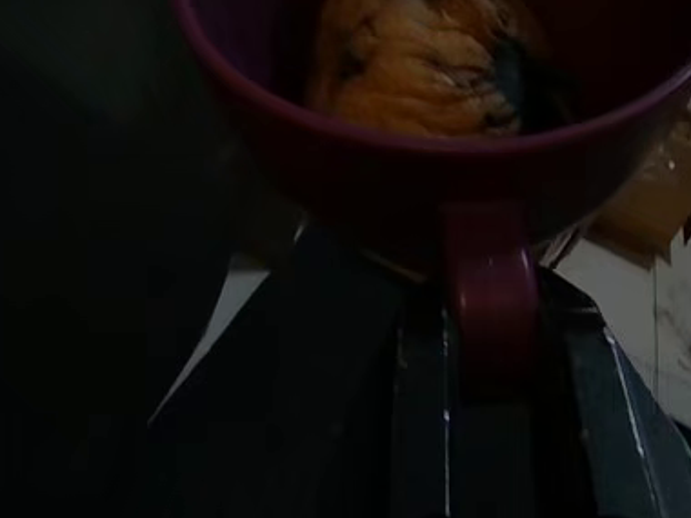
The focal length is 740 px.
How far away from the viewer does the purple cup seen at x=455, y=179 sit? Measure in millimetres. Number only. 100
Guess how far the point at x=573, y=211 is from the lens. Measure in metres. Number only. 0.113
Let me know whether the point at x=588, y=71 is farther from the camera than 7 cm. yes
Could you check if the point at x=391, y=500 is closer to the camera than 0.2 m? yes
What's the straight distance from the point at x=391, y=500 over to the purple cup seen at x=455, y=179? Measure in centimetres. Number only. 4.6
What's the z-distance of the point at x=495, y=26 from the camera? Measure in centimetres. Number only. 16.1
